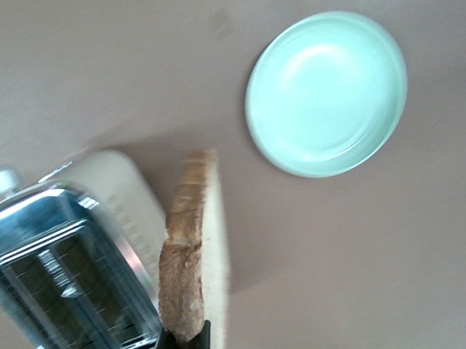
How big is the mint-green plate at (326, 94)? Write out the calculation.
Physical span: about 20.7 cm
Edge pixels: (265, 155), (388, 33)
Span in the image = sqrt((388 - 265)^2 + (155 - 33)^2) = 173 px
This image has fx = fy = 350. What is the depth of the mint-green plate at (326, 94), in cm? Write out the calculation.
Depth = focal length * physical span / span in the image = 350 * 20.7 / 173 = 41.9 cm
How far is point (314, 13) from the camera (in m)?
0.434
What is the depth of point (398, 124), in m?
0.481
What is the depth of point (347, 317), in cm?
58.9
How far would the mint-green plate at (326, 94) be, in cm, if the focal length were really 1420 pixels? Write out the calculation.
Depth = focal length * physical span / span in the image = 1420 * 20.7 / 173 = 169.9 cm
